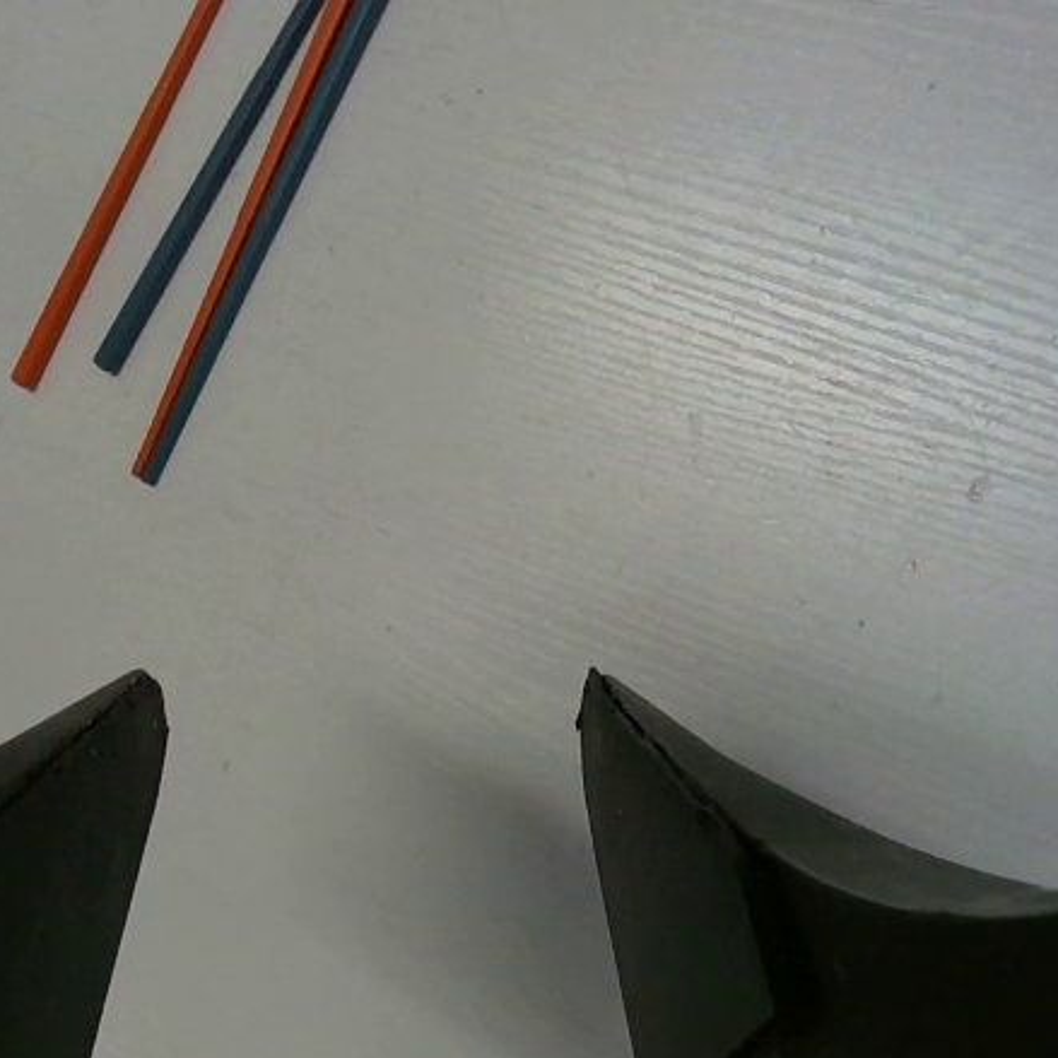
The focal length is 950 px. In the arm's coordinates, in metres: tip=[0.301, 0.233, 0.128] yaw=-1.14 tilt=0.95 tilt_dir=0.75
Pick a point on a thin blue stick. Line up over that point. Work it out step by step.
Thin blue stick: at (273, 215)
Where the gripper would land: (557, 653)
Offset right in the picture: about -0.083 m
Offset up in the picture: about 0.126 m
Picture right, in the arm's axes = (cos(yaw), sin(yaw)) = (cos(-1.14), sin(-1.14)) = (0.418, -0.909)
Picture up, in the arm's axes = (-sin(yaw), cos(yaw)) = (0.909, 0.418)
Move = offset right * picture right + offset up * picture up = -0.083 * (0.418, -0.909) + 0.126 * (0.909, 0.418) = (0.080, 0.128) m
Goal = tip + move = (0.301, 0.233) + (0.080, 0.128) = (0.381, 0.361) m
Length of the move = sqrt(0.080^2 + 0.128^2) = 0.151 m
Already lined up (within 0.02 m)? 0.151 >= 0.02, so no
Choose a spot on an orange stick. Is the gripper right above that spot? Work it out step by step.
Orange stick: at (49, 331)
Where the gripper would land: (557, 653)
Offset right in the picture: about -0.169 m
Offset up in the picture: about 0.101 m
Picture right, in the arm's axes = (cos(yaw), sin(yaw)) = (cos(-1.14), sin(-1.14)) = (0.418, -0.909)
Picture up, in the arm's axes = (-sin(yaw), cos(yaw)) = (0.909, 0.418)
Move = offset right * picture right + offset up * picture up = -0.169 * (0.418, -0.909) + 0.101 * (0.909, 0.418) = (0.021, 0.196) m
Goal = tip + move = (0.301, 0.233) + (0.021, 0.196) = (0.322, 0.429) m
Length of the move = sqrt(0.021^2 + 0.196^2) = 0.197 m
Lined up (within 0.02 m)? 0.197 >= 0.02, so no
